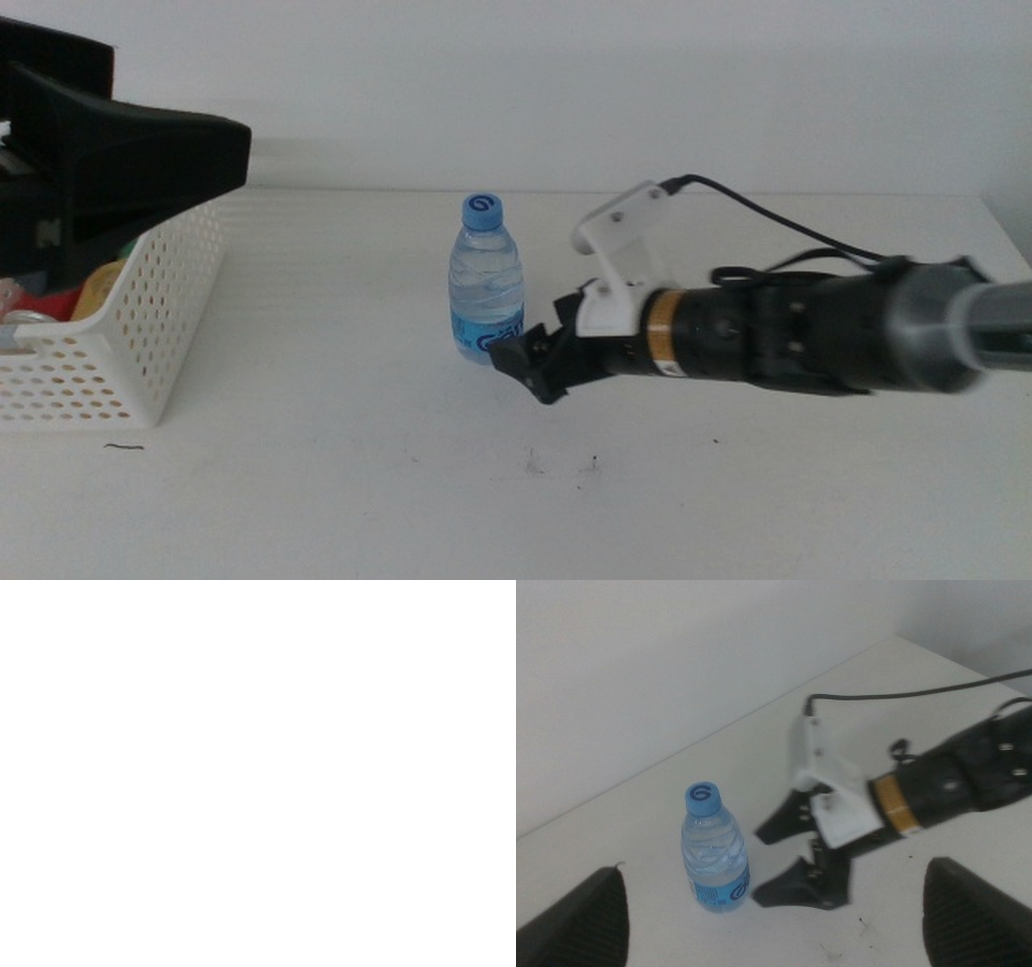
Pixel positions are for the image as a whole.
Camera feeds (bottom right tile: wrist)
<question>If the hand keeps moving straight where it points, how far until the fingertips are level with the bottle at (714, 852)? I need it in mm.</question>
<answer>Roughly 301 mm.</answer>
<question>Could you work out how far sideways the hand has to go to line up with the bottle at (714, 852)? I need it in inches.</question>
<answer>1.8 in left.</answer>
